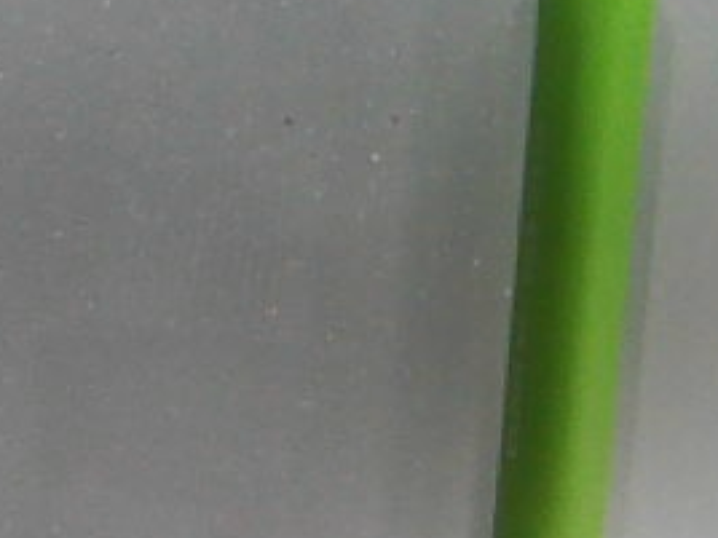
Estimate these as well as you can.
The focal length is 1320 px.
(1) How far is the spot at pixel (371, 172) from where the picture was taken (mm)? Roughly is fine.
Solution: 193 mm
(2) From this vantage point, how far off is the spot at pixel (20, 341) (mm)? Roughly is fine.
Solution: 198 mm
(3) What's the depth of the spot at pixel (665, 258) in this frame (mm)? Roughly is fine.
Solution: 189 mm
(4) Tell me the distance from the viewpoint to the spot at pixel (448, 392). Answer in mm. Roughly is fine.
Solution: 193 mm
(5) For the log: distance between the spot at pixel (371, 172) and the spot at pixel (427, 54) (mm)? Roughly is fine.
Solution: 19 mm
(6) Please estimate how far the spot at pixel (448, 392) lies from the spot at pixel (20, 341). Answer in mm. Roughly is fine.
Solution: 63 mm
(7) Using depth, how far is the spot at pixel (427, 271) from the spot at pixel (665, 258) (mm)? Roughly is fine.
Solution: 35 mm
